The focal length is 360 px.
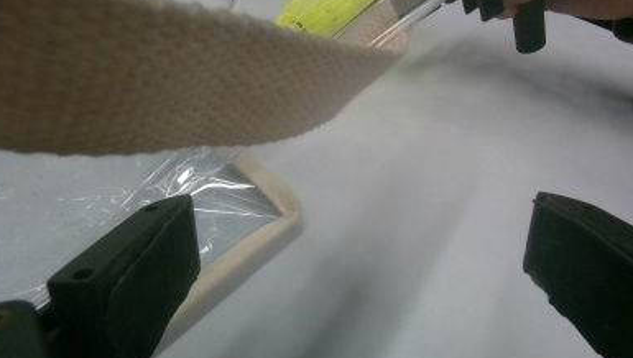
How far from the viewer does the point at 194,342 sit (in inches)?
5.18

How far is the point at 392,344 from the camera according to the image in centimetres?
14.3

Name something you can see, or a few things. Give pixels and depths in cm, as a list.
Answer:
- strap (142, 79): 4.2 cm

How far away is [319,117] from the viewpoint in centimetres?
8.0

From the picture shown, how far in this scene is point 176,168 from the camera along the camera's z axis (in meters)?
0.18

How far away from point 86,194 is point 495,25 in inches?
16.88

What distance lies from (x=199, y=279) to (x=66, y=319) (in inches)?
3.32

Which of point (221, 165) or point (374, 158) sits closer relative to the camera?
point (221, 165)

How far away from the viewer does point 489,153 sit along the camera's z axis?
24.1 centimetres

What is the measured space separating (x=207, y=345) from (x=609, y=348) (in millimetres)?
120

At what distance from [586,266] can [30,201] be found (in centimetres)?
20.1

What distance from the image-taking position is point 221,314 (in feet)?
0.46

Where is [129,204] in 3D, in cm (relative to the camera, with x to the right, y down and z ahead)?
(-8.5, 1.2, 16.4)

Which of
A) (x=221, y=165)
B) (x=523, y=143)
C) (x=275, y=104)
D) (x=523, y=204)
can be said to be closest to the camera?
(x=275, y=104)

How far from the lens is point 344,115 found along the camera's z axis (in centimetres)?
24.2

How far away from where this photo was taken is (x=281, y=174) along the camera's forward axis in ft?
0.64

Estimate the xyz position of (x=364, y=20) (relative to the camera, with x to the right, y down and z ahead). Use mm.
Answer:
(16, -51, 116)
